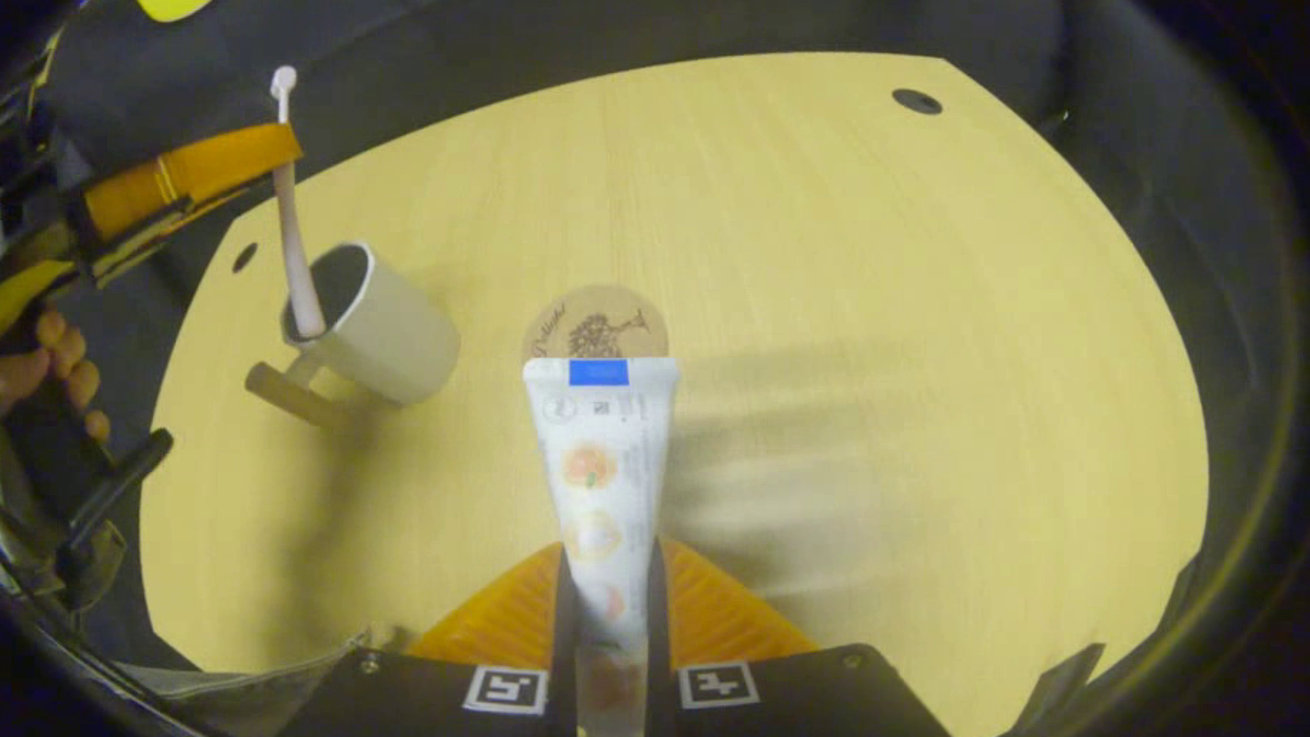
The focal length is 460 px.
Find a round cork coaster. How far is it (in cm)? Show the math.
Pixel: (602, 322)
Endpoints: (533, 323), (663, 320)
Size in pixels = √((663 - 533)² + (323 - 320)²) = 130 px
True size ≈ 8.2 cm
Distance from the camera = focal length · true size / size in pixels = 460 · 8.2 / 130 = 29.0 cm
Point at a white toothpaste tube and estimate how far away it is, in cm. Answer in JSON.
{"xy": [597, 398], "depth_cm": 11.0}
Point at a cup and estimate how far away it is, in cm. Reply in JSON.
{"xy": [386, 344], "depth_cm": 23.5}
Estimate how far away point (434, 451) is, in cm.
26.8
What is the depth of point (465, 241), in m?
0.35
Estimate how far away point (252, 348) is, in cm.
37.0
